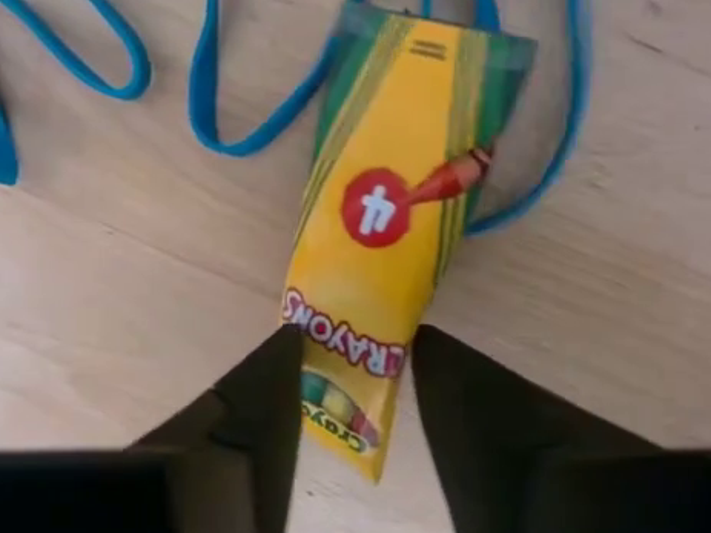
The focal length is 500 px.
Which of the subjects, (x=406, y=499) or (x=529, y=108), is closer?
(x=529, y=108)

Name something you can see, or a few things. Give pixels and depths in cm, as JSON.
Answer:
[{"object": "wooden table", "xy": [11, 370], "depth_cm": 14.7}, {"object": "small yellow crayon packet", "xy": [395, 240], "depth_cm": 9.4}]

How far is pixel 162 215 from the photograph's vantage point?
0.409ft

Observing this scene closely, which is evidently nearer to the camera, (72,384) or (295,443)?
(295,443)

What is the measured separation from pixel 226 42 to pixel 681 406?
137 mm

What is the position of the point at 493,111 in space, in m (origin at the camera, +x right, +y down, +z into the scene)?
(0.024, -0.027, 0.089)

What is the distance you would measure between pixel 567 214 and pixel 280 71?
0.072 m

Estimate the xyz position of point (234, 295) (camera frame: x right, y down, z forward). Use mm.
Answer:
(-32, 8, 129)

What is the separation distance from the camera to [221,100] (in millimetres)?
114

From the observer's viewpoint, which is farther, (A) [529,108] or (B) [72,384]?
(B) [72,384]

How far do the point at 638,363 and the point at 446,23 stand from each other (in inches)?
3.56

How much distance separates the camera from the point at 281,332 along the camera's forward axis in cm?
9.8

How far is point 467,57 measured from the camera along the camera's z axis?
0.286ft

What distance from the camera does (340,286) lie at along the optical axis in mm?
99

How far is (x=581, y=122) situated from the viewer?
0.107 metres

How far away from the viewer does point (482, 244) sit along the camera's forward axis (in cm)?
11.8

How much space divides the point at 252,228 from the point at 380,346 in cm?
4.6

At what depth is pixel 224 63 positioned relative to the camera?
0.111m
